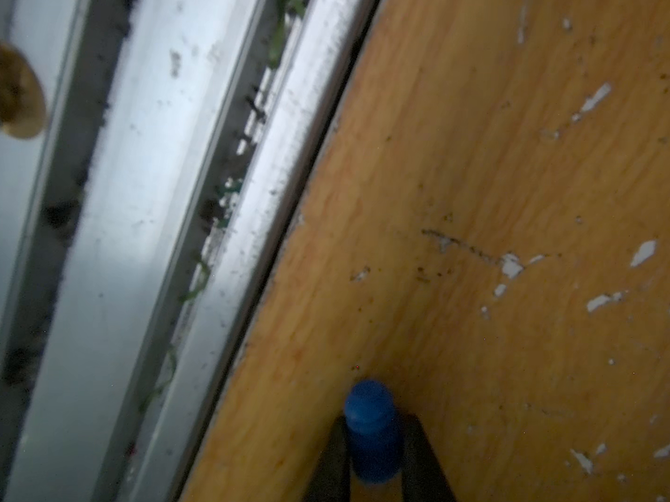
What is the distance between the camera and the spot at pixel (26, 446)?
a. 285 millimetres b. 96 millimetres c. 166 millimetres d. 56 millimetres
b. 96 millimetres
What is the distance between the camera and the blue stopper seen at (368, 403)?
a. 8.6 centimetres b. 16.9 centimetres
a. 8.6 centimetres
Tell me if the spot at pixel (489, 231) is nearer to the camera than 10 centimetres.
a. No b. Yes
b. Yes
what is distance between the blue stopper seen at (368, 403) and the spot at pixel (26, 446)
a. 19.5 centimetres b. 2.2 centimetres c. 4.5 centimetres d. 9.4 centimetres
d. 9.4 centimetres
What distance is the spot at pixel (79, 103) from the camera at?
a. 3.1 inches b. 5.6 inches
a. 3.1 inches
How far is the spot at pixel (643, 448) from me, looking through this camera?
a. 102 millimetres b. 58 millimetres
a. 102 millimetres
